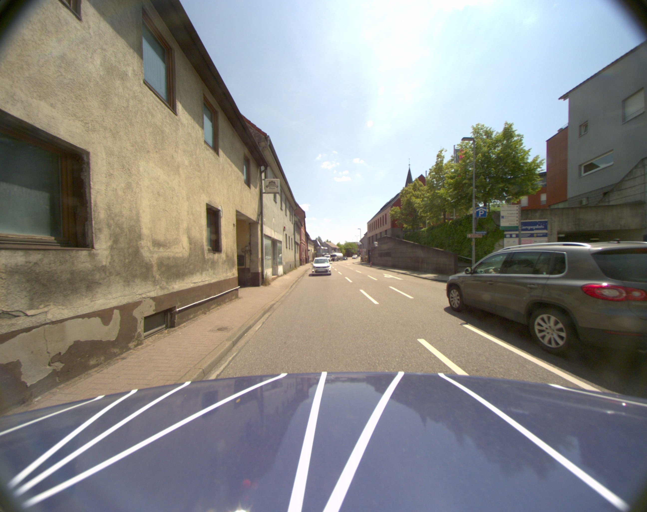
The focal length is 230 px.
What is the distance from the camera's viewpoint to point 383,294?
9.32m

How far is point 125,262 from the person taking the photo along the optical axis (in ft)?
10.9

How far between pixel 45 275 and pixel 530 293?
636 centimetres

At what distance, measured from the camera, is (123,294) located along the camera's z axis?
3.26m

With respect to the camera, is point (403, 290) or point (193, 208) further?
point (403, 290)

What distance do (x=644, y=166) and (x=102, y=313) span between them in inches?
941

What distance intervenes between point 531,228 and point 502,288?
45.7 ft

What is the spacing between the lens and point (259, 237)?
36.0 ft

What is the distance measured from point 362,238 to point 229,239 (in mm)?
56766

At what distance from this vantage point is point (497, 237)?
1470cm

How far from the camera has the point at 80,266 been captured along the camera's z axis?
2.70 m

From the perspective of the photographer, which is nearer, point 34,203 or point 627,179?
point 34,203

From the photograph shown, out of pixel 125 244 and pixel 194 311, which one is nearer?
pixel 125 244

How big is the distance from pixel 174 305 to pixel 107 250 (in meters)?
1.63

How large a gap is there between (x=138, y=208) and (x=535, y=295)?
642cm

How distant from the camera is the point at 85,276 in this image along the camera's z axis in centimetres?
274

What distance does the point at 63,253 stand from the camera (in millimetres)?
2675

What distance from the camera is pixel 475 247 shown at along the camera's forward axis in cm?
1642

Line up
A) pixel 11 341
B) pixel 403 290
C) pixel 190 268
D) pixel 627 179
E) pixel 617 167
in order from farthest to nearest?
pixel 617 167 > pixel 627 179 > pixel 403 290 > pixel 190 268 > pixel 11 341

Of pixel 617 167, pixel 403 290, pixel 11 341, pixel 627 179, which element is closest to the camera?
pixel 11 341

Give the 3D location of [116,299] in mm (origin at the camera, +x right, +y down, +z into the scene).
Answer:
(-2884, 562, 3154)

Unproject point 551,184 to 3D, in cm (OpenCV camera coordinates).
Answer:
(2230, -721, 2232)

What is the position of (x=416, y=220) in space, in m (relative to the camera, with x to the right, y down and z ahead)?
(11.37, -4.68, 28.15)
